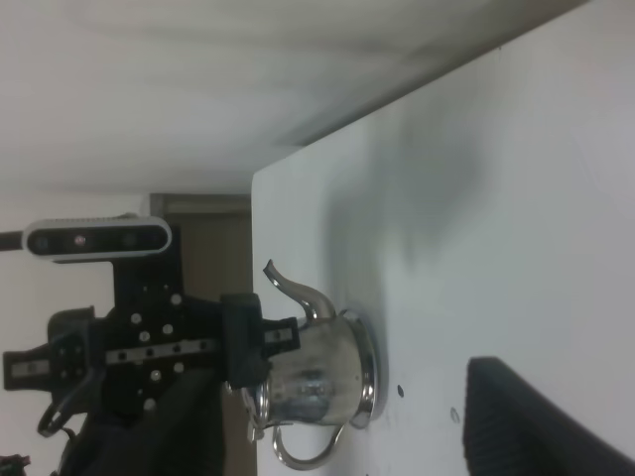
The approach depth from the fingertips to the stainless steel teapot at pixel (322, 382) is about 25.3 centimetres.
